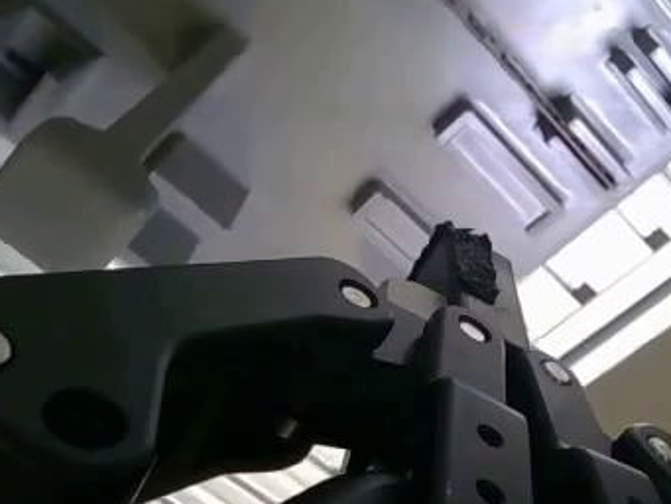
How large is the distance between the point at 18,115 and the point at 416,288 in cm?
19.1

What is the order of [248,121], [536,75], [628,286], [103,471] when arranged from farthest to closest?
1. [628,286]
2. [248,121]
3. [536,75]
4. [103,471]

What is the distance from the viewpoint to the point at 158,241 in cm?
31.4

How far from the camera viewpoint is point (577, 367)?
13.75 inches

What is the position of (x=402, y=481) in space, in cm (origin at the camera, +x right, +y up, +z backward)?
(0.7, -2.6, -8.5)

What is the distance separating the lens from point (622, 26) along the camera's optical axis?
272 mm

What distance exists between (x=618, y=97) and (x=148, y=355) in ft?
0.81

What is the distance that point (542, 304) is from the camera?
0.34 meters

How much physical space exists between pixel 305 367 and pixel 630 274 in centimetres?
26.0

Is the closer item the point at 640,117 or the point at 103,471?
the point at 103,471

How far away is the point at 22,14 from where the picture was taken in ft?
0.95

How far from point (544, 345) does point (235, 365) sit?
0.905ft

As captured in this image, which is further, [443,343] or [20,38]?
[20,38]

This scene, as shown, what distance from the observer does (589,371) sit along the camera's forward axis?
349 millimetres

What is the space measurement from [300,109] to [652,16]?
0.435ft

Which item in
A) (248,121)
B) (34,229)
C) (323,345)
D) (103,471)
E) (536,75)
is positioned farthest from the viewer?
(248,121)

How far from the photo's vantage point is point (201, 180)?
0.30 meters

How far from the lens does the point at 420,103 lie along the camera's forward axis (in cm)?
29.5

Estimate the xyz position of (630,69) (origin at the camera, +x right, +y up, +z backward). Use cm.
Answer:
(10.1, 6.3, -26.0)

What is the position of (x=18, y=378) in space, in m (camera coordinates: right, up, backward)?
(-0.028, -0.011, -0.073)

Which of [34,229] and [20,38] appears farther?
[20,38]

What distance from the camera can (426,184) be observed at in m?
0.31

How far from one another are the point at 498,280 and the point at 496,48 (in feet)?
0.52
